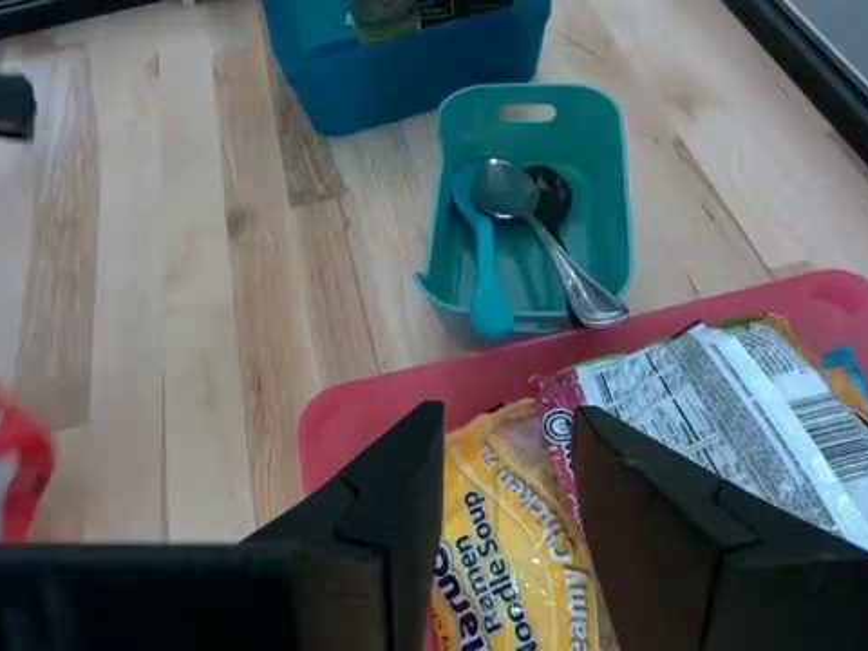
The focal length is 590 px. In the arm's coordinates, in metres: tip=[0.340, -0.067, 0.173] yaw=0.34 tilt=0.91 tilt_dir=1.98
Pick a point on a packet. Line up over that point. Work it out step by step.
Packet: at (514, 590)
Where the gripper would land: (513, 564)
Offset right in the picture ≈ 0.000 m
Offset up in the picture ≈ -0.009 m
Picture right, in the arm's axes = (cos(yaw), sin(yaw)) = (cos(0.34), sin(0.34)) = (0.943, 0.333)
Picture up, in the arm's axes = (-sin(yaw), cos(yaw)) = (-0.333, 0.943)
Move = offset right * picture right + offset up * picture up = 0.000 * (0.943, 0.333) + (-0.009) * (-0.333, 0.943) = (0.003, -0.008) m
Target = tip + move = (0.340, -0.067) + (0.003, -0.008) = (0.343, -0.075) m
Length of the move = sqrt(0.003^2 + (-0.008)^2) = 0.009 m
Already lined up (within 0.02 m)? 0.009 < 0.02, so yes
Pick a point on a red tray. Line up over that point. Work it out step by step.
Red tray: at (836, 308)
Where the gripper would land: (513, 564)
Offset right in the picture ≈ 0.146 m
Offset up in the picture ≈ 0.102 m
Picture right, in the arm's axes = (cos(yaw), sin(yaw)) = (cos(0.34), sin(0.34)) = (0.943, 0.333)
Picture up, in the arm's axes = (-sin(yaw), cos(yaw)) = (-0.333, 0.943)
Move = offset right * picture right + offset up * picture up = 0.146 * (0.943, 0.333) + 0.102 * (-0.333, 0.943) = (0.104, 0.145) m
Target = tip + move = (0.340, -0.067) + (0.104, 0.145) = (0.444, 0.078) m
Length of the move = sqrt(0.104^2 + 0.145^2) = 0.178 m
Already lined up (within 0.02 m)? 0.178 >= 0.02, so no
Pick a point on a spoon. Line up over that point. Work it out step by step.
Spoon: at (505, 192)
Where the gripper would land: (513, 564)
Offset right in the picture ≈ 0.004 m
Offset up in the picture ≈ 0.216 m
Picture right, in the arm's axes = (cos(yaw), sin(yaw)) = (cos(0.34), sin(0.34)) = (0.943, 0.333)
Picture up, in the arm's axes = (-sin(yaw), cos(yaw)) = (-0.333, 0.943)
Move = offset right * picture right + offset up * picture up = 0.004 * (0.943, 0.333) + 0.216 * (-0.333, 0.943) = (-0.068, 0.205) m
Target = tip + move = (0.340, -0.067) + (-0.068, 0.205) = (0.272, 0.138) m
Length of the move = sqrt((-0.068)^2 + 0.205^2) = 0.216 m
Already lined up (within 0.02 m)? 0.216 >= 0.02, so no
